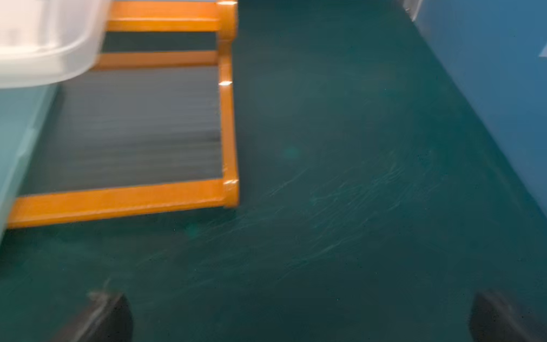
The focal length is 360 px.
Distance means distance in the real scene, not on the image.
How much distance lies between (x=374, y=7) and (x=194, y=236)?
461mm

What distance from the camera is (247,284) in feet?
0.997

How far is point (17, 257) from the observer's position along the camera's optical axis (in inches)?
11.88

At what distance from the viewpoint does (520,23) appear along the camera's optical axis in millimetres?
401

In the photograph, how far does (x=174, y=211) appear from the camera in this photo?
1.088ft

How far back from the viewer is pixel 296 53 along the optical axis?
487mm

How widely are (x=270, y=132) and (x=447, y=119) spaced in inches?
8.78

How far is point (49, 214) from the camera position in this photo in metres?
0.302

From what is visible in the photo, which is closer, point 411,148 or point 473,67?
point 411,148

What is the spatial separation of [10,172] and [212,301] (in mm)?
190

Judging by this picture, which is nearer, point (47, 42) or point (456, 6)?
point (47, 42)

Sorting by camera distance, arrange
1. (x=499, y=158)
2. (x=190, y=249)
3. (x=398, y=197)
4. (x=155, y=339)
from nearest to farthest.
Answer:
(x=155, y=339), (x=190, y=249), (x=398, y=197), (x=499, y=158)

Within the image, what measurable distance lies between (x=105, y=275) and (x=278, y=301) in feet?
0.441

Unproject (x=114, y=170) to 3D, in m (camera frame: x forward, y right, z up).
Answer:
(0.339, -0.143, 0.003)

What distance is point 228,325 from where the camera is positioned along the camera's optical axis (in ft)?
0.939

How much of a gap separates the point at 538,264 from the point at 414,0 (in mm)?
435

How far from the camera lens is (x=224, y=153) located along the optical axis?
1.063 ft

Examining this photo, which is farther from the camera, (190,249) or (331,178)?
(331,178)

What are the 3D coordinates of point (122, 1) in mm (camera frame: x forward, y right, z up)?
(240, -103, 108)

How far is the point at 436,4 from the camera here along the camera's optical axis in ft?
1.798

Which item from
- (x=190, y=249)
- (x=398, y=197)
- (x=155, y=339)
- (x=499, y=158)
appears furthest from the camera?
(x=499, y=158)

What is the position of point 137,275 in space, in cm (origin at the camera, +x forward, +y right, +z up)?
(30.0, -10.5, -7.3)

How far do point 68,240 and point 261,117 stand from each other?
0.211 metres
